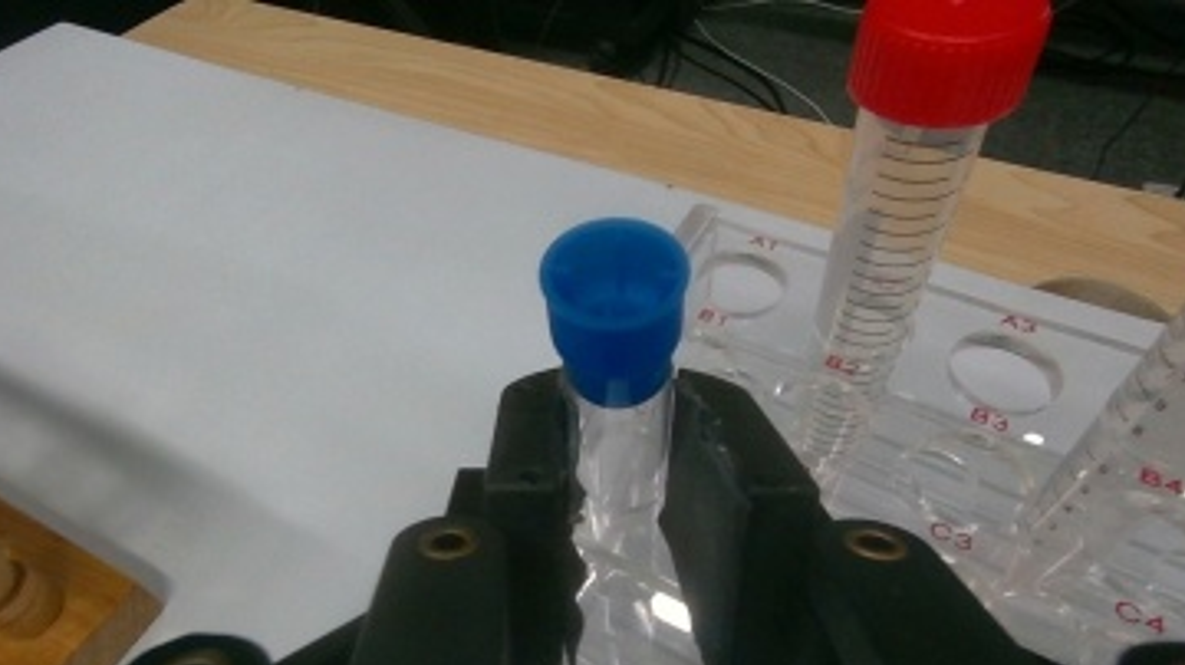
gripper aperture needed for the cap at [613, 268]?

About 0.5 in.

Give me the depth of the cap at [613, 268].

About 2.8 in.

